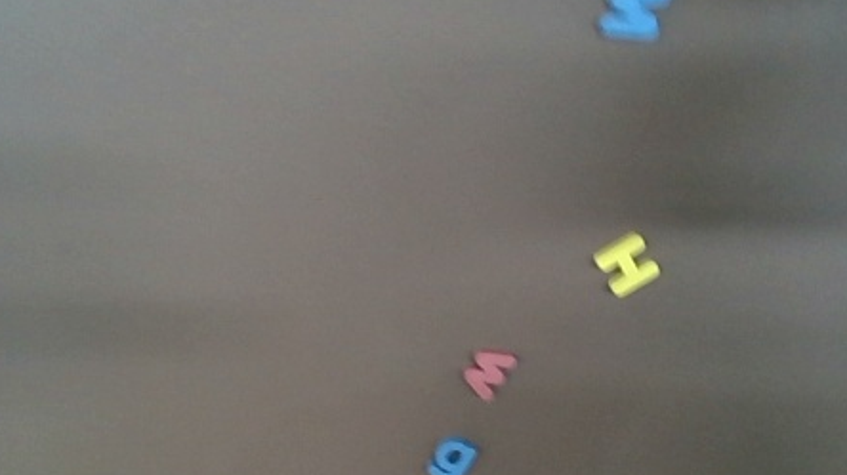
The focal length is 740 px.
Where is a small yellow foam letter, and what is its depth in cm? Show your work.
Pixel: (619, 254)
Opposite edges: (615, 243), (639, 286)
Size in pixels = √((639 − 615)² + (286 − 243)²) = 49 px
Real size ≈ 3.3 cm
Distance = focal length × real size / size in pixels = 740 × 3.3 / 49 = 49.8 cm
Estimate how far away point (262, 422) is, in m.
0.505
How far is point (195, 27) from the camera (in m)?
0.423
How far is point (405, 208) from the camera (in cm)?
46.0
